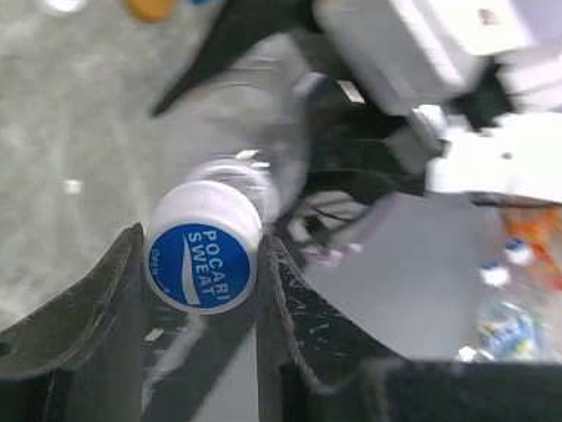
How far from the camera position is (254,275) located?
132mm

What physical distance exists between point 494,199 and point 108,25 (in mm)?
556

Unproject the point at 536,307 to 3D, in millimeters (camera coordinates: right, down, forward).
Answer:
(338, 127, 804)

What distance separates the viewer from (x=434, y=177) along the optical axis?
41.6 cm

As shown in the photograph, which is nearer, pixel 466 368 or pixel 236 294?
pixel 466 368

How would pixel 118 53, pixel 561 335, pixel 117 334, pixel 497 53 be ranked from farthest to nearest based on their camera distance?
pixel 561 335 → pixel 118 53 → pixel 497 53 → pixel 117 334

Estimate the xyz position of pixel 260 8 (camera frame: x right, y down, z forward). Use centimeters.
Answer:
(-0.8, -7.4, 20.6)

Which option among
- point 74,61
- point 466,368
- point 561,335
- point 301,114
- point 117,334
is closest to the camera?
point 466,368

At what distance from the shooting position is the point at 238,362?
7.1cm

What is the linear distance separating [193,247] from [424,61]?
75mm

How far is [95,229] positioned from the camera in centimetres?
38.2

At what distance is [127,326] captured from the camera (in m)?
0.085

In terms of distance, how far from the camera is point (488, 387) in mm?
35

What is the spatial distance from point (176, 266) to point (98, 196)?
289mm

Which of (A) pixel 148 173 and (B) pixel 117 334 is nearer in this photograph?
(B) pixel 117 334

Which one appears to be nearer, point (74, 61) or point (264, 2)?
point (264, 2)

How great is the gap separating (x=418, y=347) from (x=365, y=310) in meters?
0.110

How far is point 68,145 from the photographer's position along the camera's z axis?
14.54 inches

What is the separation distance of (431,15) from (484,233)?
2.292 feet

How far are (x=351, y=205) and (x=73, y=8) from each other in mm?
256

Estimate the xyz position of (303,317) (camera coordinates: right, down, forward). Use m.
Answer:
(0.003, 0.017, 0.092)

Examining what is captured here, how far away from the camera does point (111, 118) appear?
0.393 meters

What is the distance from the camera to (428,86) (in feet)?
0.506
